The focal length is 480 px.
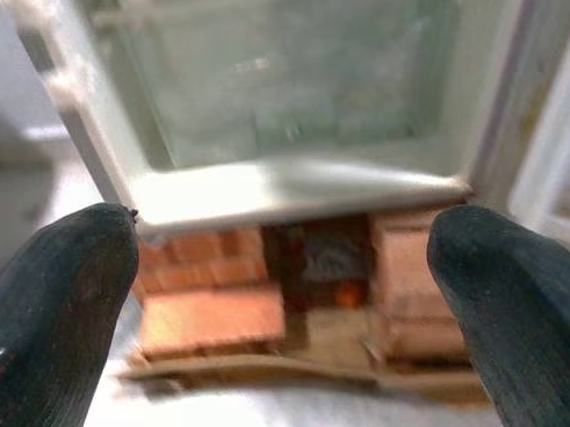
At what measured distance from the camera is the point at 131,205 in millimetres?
560

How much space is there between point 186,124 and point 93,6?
176 mm

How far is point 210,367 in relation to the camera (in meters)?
0.664

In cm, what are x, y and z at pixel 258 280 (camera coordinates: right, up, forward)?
(-4.2, -10.3, 72.2)

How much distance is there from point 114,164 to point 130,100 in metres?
0.083

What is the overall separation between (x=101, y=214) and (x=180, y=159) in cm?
55.6

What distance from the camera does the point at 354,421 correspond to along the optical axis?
2.136 ft

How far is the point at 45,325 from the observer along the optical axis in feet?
0.200

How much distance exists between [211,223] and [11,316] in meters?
0.546

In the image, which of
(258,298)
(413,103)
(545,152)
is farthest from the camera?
(258,298)

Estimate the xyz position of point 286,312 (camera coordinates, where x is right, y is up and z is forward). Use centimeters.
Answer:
(0.0, -15.7, 74.9)

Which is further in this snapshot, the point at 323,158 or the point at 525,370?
the point at 323,158

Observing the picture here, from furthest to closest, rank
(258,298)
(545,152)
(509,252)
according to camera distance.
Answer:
1. (258,298)
2. (545,152)
3. (509,252)

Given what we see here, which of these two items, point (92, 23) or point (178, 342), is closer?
point (92, 23)

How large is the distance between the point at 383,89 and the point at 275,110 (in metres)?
0.135

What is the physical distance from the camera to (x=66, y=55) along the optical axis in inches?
16.11

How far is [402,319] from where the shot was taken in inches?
23.51

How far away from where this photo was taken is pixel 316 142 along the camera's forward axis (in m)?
0.635

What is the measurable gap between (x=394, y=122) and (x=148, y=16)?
0.332m

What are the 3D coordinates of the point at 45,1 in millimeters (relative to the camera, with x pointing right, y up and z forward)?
(-200, 177, 377)

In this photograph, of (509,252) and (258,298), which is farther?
(258,298)

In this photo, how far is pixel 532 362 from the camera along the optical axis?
7.3 centimetres

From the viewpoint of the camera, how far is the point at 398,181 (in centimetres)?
59.8
